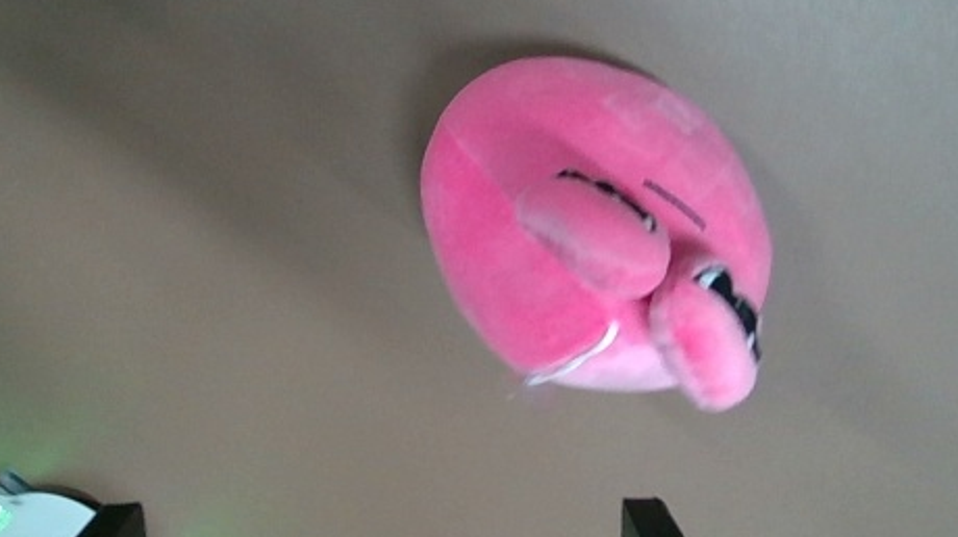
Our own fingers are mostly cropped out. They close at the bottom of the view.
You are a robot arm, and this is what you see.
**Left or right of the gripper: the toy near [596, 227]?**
right

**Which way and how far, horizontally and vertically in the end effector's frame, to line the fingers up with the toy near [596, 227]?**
6.8 centimetres right, 4.3 centimetres up

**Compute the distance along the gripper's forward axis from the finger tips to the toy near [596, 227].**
12.7 centimetres

